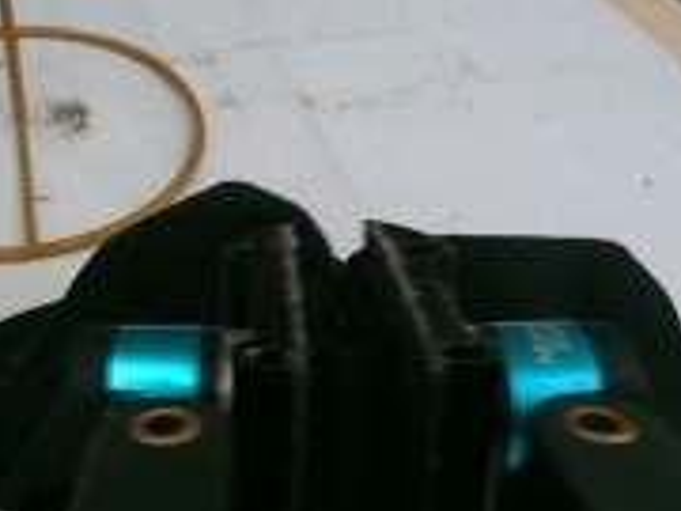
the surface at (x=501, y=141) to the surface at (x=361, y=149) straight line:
0.070 metres
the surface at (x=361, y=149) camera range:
0.373 metres
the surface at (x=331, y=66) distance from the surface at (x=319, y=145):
0.069 metres
